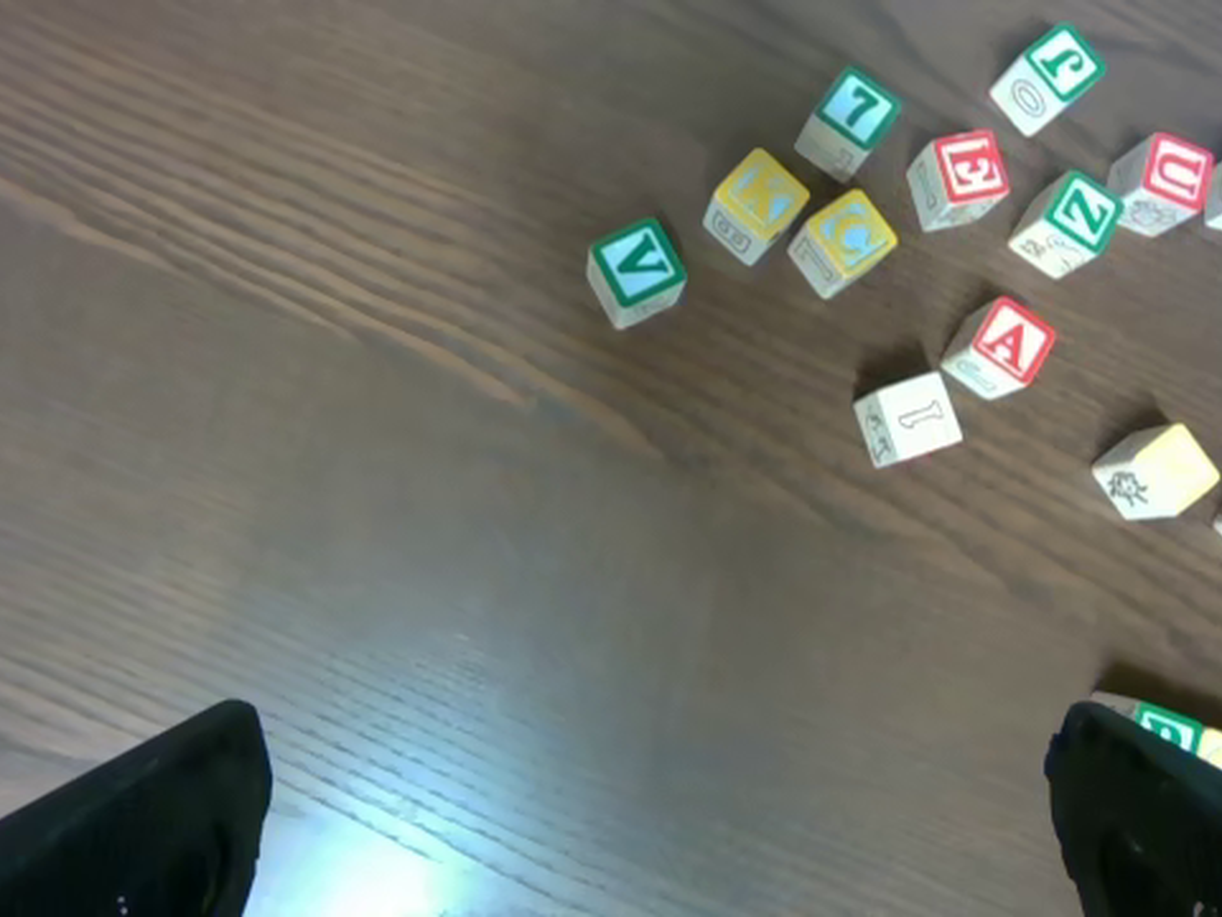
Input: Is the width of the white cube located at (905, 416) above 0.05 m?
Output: No
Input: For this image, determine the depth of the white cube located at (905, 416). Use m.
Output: Approximately 0.34 m
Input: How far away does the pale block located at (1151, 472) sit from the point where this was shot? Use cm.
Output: Approximately 35 cm
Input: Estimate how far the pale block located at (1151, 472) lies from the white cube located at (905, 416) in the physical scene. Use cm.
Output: Approximately 11 cm
